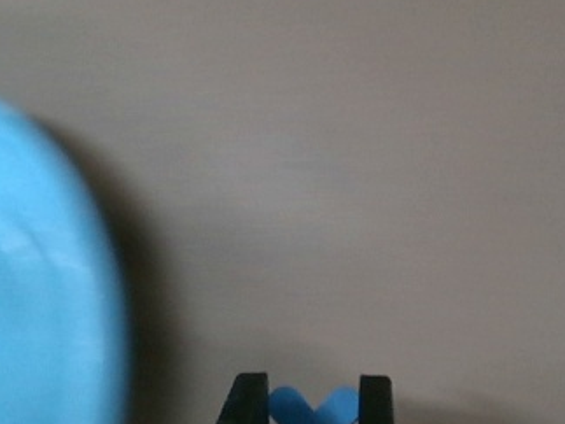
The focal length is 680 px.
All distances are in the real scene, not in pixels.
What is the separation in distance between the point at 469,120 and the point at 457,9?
3.7 centimetres

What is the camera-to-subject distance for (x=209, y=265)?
22.7cm

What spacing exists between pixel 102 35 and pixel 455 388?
17.4 cm

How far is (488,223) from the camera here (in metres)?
0.199

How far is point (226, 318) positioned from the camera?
0.223 metres

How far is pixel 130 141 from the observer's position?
0.244 meters

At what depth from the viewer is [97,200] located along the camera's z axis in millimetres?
244

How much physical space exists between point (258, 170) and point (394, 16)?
68 mm

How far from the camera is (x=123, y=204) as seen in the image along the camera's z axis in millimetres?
241

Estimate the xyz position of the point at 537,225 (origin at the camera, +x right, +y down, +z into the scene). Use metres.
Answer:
(0.076, 0.004, 0.194)

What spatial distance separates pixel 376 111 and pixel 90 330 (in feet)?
0.378

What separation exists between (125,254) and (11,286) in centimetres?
4.3

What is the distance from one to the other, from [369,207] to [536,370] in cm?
6.9

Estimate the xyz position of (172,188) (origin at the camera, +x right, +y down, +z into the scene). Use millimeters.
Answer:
(-37, -8, 236)

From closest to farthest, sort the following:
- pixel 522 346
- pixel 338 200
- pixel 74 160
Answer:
pixel 522 346, pixel 338 200, pixel 74 160

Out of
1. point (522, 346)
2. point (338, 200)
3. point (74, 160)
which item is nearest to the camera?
point (522, 346)

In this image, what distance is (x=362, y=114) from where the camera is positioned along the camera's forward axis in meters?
0.217

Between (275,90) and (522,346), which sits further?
(275,90)

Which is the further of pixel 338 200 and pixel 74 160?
pixel 74 160

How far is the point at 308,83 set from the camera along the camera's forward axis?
0.224 m

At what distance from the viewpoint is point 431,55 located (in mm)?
212

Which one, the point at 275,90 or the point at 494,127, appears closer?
the point at 494,127

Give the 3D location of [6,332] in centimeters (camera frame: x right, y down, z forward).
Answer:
(-9.5, 4.1, 24.6)
